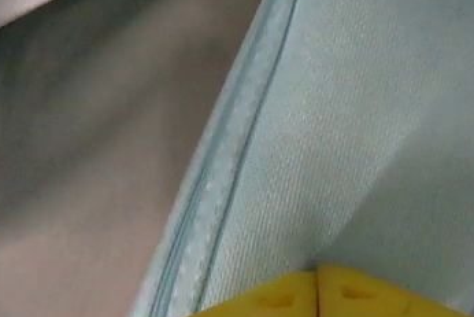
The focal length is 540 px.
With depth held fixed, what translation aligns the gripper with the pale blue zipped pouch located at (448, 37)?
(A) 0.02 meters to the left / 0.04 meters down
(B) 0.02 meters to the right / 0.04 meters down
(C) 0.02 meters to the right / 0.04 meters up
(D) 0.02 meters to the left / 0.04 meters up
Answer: (C)
